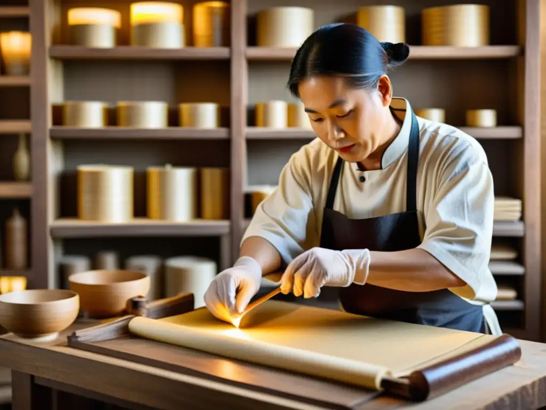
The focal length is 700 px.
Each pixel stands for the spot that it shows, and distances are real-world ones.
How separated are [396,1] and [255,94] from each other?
94 centimetres

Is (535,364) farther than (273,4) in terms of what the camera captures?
No

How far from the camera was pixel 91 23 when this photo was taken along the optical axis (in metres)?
3.64

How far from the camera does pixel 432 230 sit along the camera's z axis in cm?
194

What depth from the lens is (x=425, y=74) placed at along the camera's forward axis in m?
3.90

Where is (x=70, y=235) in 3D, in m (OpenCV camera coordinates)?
(-1.04, 0.16, 3.61)

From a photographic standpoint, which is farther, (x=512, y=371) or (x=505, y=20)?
(x=505, y=20)

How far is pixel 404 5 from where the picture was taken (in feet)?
12.7

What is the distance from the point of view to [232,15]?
3580mm

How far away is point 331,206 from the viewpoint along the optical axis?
7.50ft

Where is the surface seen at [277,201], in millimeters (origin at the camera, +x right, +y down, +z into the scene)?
(15, -12, 2348)

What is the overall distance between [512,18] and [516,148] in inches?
28.5

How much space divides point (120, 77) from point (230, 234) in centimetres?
111

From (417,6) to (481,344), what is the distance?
8.89 ft

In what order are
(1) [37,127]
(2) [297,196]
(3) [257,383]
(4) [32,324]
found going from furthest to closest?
(1) [37,127] → (2) [297,196] → (4) [32,324] → (3) [257,383]

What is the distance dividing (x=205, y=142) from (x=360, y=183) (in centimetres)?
191

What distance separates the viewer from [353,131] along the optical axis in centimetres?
198

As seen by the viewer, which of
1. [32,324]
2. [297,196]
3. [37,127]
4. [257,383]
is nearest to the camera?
[257,383]

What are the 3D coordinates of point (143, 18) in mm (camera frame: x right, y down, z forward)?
(-673, -970, 3650)

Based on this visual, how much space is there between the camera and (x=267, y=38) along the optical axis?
3.65 meters

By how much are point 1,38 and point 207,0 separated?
1.12m

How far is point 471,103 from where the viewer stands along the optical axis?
3.92 meters

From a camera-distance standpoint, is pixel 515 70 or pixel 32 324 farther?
pixel 515 70
